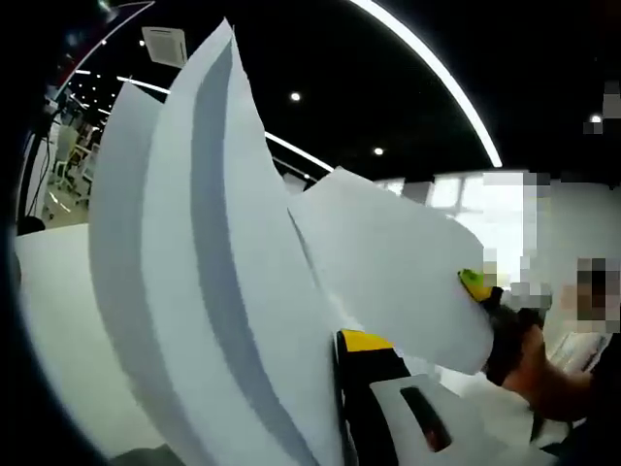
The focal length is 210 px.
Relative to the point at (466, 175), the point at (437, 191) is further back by 41 cm.
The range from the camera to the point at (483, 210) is 220 cm.
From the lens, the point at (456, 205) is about 263 cm away.
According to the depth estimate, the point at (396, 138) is 295 cm from the camera.
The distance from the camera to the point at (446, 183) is 289 cm.
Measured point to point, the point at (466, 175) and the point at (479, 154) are 42 cm apart.
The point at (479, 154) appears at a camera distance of 229 cm.
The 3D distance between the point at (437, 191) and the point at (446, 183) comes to 22 cm.
